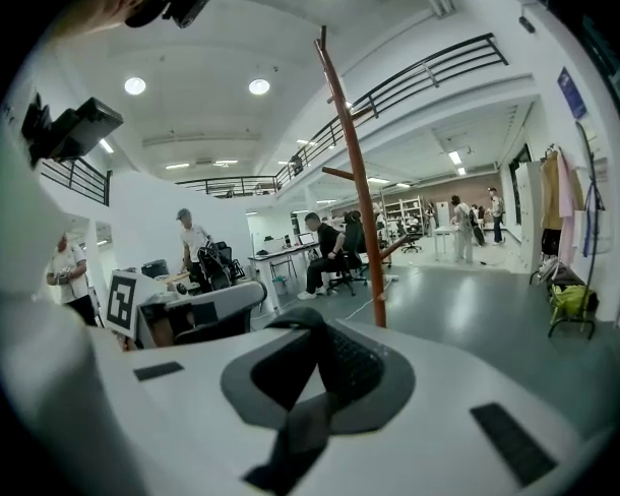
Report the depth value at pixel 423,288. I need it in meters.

In camera coordinates, pixel 423,288 has a depth of 1.964 m.

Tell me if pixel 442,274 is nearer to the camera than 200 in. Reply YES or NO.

YES

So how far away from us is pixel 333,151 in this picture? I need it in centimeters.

Relative to the camera, pixel 333,151 sits at a depth of 314.4 cm.

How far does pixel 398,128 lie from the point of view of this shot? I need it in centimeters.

Looking through the camera, pixel 398,128 is about 191.7 cm away.

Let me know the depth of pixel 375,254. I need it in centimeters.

Pixel 375,254 lies at roughly 36.4 cm from the camera.

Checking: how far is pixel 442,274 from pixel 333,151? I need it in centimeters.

Going straight from pixel 442,274 to pixel 333,151 covers 341.2 cm.

